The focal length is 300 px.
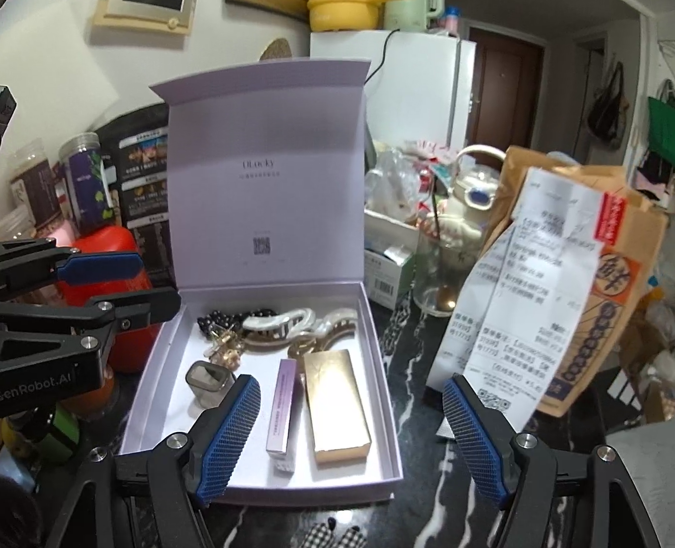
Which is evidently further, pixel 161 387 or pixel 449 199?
pixel 449 199

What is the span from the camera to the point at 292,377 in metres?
0.24

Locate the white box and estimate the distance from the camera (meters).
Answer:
(391, 433), 0.204 meters

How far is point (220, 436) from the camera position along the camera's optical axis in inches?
3.04

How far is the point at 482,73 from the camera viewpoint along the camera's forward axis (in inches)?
104.65

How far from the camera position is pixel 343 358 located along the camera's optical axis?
0.28m

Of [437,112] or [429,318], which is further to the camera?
[437,112]

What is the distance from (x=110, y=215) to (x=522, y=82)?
3.93 metres

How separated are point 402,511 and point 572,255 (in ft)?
0.82

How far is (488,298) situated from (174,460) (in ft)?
0.79

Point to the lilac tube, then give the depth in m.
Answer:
(282,415), 0.212 m

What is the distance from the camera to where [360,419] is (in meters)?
0.22

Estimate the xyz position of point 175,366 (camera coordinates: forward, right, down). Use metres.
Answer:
(0.294, -0.184, 0.100)

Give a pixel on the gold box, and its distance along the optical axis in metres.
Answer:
[334,403], 0.236 metres

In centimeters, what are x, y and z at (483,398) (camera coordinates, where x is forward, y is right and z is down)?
(22.8, 12.9, 10.8)

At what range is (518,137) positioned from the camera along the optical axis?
2907mm

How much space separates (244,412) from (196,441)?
0.03 m

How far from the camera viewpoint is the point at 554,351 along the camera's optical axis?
191 millimetres

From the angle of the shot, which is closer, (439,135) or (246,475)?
(246,475)

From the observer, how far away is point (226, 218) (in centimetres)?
31.4
